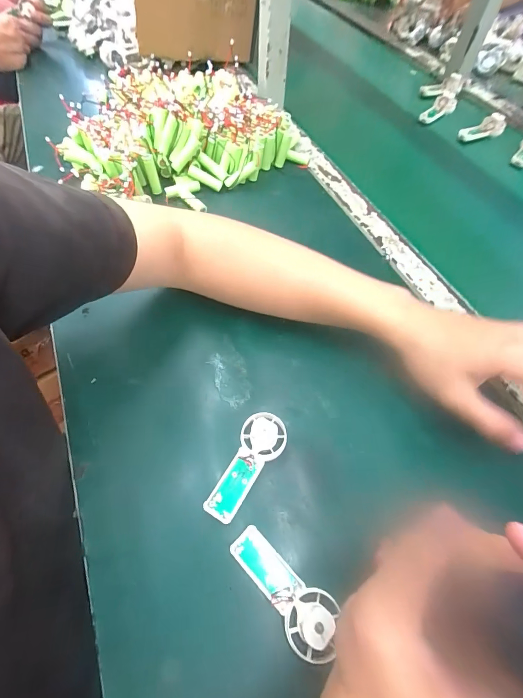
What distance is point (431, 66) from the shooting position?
837 millimetres

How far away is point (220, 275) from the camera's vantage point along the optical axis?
32.5 centimetres

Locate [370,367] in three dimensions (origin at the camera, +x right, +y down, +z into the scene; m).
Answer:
(0.103, 0.017, 0.321)

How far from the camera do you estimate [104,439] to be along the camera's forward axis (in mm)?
305

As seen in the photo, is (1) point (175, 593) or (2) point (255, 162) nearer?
(1) point (175, 593)

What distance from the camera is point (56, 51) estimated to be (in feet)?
2.516

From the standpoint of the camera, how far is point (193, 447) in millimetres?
306

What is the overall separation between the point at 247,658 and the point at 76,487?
0.181 meters

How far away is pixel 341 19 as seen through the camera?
103.3 cm

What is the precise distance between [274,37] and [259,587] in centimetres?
74.7

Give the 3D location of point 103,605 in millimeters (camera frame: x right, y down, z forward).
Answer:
(-113, 183, 244)

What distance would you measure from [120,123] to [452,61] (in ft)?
2.394

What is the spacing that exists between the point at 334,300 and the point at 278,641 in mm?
261

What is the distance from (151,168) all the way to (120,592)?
47.6 centimetres

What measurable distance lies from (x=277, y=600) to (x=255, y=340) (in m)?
0.220

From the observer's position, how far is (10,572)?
25.5 cm

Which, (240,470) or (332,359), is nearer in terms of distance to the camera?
(240,470)

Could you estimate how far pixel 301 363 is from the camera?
1.122ft

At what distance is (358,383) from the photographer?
1.048ft

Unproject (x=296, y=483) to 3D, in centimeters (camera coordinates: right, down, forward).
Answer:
(3.0, 11.5, 29.1)

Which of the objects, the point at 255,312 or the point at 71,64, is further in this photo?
the point at 71,64

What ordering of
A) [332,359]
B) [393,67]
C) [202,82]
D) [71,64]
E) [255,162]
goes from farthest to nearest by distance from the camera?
[393,67] > [71,64] > [202,82] > [255,162] > [332,359]

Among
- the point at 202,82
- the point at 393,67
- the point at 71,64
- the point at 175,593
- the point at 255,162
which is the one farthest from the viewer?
the point at 393,67
